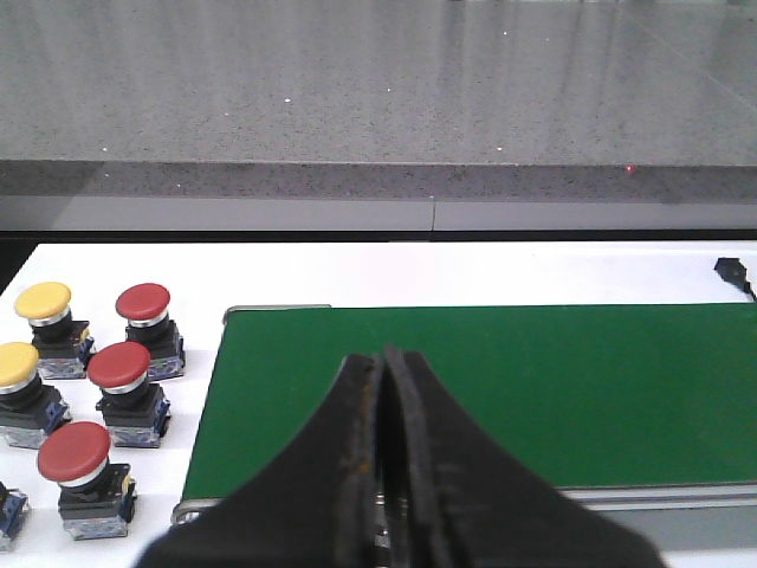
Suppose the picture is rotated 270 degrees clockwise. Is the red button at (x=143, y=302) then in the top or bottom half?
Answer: bottom
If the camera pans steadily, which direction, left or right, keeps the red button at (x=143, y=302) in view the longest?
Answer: left
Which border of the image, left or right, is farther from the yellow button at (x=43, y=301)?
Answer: right
